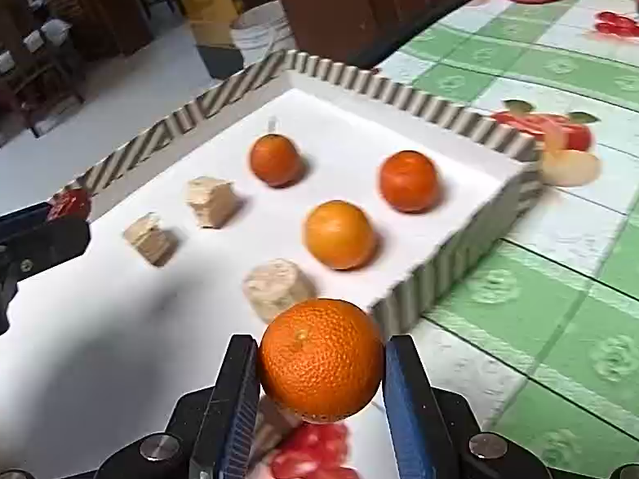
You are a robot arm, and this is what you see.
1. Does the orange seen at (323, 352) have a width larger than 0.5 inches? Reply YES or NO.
YES
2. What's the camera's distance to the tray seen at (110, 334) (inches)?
The tray seen at (110, 334) sits about 10.2 inches away.
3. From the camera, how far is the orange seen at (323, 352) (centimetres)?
Close to 10.9 centimetres.
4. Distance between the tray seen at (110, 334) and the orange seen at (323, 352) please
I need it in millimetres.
roughly 190 millimetres
